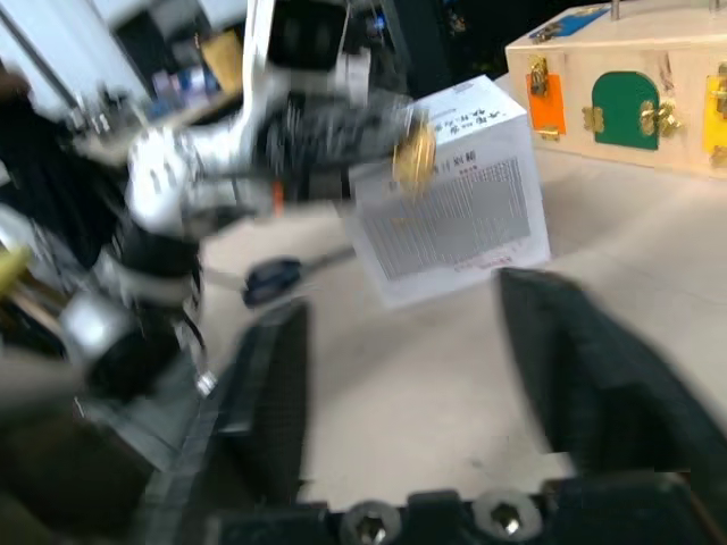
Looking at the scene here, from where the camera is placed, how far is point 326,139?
20.4 centimetres

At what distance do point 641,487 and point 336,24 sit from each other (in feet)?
0.73

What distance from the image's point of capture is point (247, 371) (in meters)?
0.07

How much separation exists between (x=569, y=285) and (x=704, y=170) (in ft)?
1.42

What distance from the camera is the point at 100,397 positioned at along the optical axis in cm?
34.2

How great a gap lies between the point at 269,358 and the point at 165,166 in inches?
10.06

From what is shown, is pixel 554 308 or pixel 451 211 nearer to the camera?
pixel 554 308

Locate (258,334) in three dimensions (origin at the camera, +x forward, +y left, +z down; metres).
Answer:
(0.081, 0.018, 0.011)

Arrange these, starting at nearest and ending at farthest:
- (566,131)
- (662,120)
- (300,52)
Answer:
(300,52) → (662,120) → (566,131)

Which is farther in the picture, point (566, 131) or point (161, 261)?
point (566, 131)

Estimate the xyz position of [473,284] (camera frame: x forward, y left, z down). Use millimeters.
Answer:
(405, -103, 12)

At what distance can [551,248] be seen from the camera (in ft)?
1.40

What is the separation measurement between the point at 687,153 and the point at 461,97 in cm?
21.4

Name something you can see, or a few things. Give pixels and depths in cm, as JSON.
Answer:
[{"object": "white box", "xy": [454, 204], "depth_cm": 36.3}]

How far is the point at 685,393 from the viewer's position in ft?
0.21

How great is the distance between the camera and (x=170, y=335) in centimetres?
35.6

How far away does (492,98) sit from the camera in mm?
371

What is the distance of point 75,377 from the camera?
0.33 metres
